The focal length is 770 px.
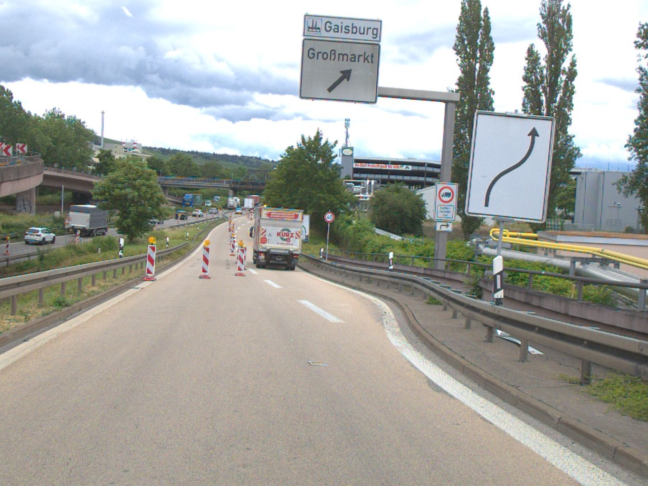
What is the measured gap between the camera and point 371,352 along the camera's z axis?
11.4m

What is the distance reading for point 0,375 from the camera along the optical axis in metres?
8.40

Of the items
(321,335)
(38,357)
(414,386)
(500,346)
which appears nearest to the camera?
(414,386)

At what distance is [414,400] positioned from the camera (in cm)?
794

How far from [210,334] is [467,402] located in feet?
19.8

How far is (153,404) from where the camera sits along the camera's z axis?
7.28 metres

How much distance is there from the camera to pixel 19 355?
9.83 meters

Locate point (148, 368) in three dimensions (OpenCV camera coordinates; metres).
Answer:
(-2.14, 1.46, 9.28)

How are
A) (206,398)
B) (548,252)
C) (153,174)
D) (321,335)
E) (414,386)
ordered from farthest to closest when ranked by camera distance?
(153,174), (548,252), (321,335), (414,386), (206,398)

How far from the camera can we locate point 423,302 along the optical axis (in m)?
20.5

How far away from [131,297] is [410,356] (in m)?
10.7

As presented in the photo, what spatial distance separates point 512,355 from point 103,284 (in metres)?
14.3

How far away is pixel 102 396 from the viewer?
7.56 meters

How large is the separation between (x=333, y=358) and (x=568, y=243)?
3980cm

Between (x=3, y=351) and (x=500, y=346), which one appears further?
(x=500, y=346)

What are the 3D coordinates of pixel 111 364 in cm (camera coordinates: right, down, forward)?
(-264, 143, 941)

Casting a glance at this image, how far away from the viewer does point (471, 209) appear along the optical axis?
487 inches

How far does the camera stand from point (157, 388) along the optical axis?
802 centimetres

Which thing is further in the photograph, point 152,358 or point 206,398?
point 152,358

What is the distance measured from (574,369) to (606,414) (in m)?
2.70

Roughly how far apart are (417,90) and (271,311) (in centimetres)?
1276

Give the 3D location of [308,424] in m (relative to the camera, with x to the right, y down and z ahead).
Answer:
(-0.14, 1.52, 6.73)

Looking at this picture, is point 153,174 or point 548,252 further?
point 153,174
